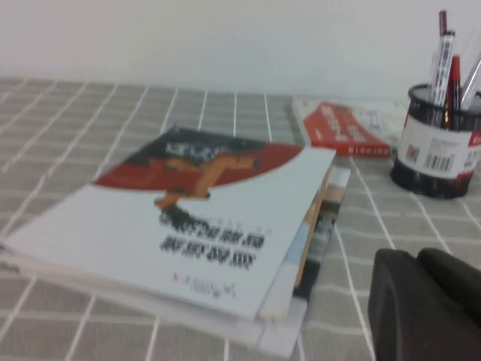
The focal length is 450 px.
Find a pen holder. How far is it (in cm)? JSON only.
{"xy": [440, 143], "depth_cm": 45.1}
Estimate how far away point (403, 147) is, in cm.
48.9
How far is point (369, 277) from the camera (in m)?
0.36
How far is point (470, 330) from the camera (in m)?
0.08
